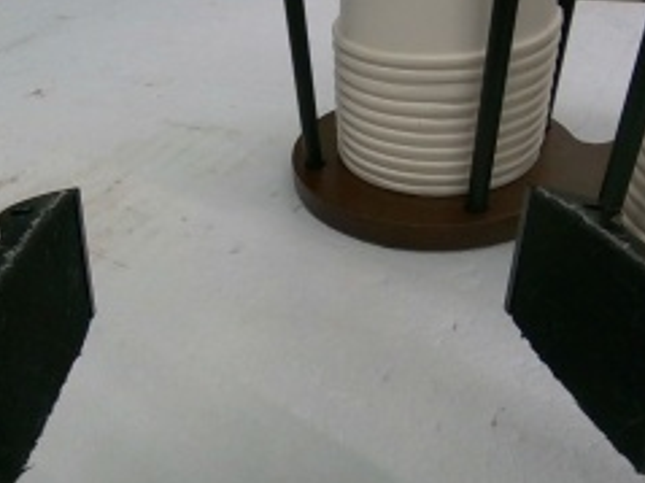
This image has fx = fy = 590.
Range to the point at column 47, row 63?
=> Looks like 15in.
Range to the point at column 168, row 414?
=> Looks like 6in.
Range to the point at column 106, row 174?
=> Looks like 10in.
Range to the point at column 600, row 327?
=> Looks like 4in.
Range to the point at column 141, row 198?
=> Looks like 9in.
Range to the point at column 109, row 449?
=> Looks like 6in.
